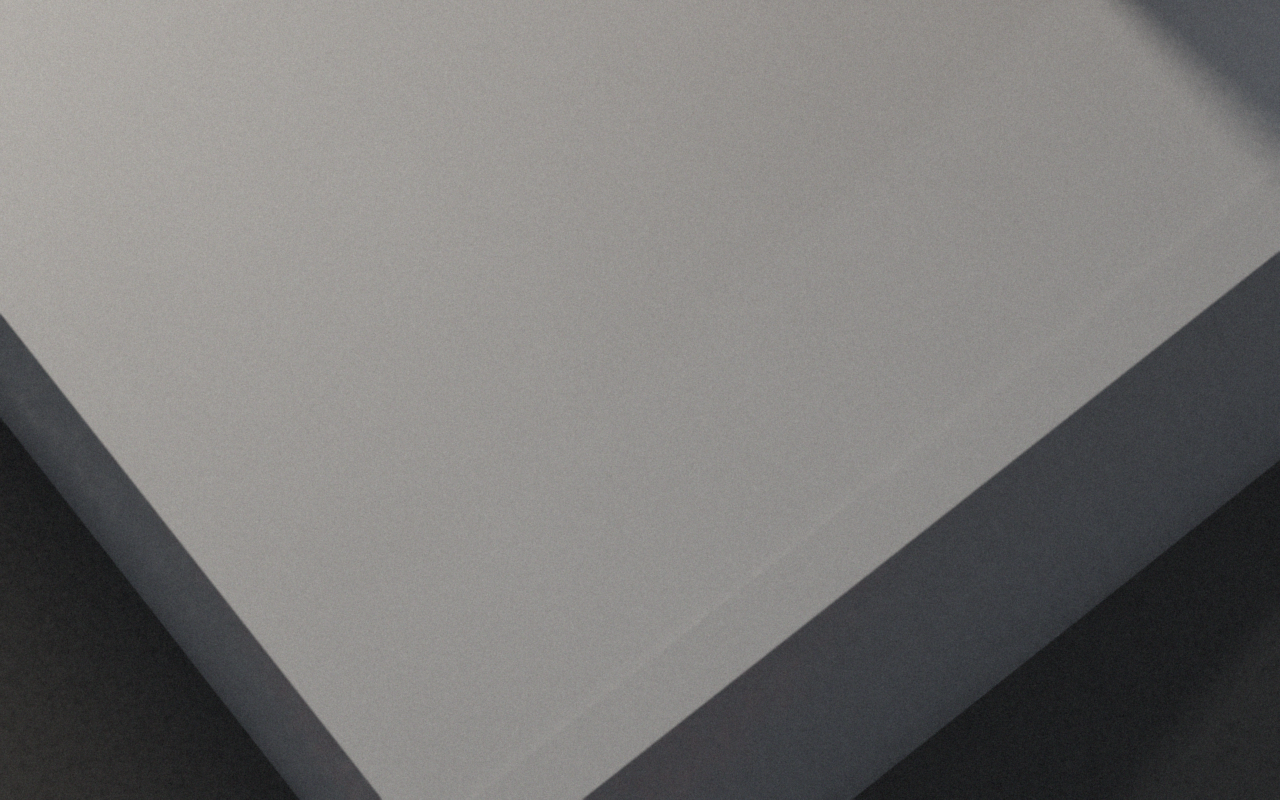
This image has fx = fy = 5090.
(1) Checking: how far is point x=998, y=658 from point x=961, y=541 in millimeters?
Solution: 214 mm.
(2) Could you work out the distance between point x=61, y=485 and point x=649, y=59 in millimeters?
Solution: 284 mm.
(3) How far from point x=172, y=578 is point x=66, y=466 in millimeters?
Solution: 78 mm.
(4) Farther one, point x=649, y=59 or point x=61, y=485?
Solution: Point x=61, y=485.
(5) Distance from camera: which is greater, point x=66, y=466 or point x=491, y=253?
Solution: Point x=66, y=466.
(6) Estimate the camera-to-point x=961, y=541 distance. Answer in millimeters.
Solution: 677 mm.
